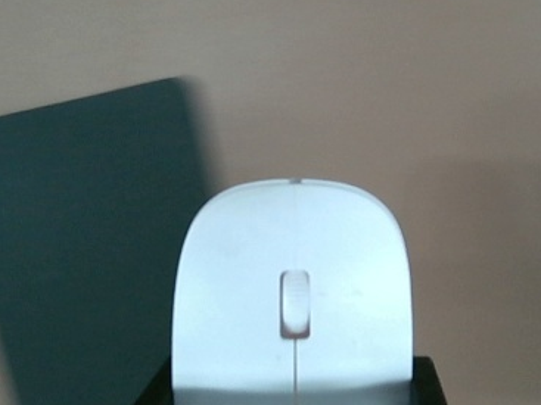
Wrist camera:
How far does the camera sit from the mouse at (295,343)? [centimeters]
13.0 cm

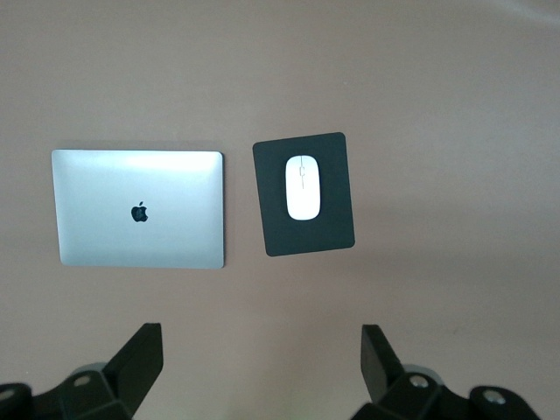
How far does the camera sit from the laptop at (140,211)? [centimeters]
60.8 cm

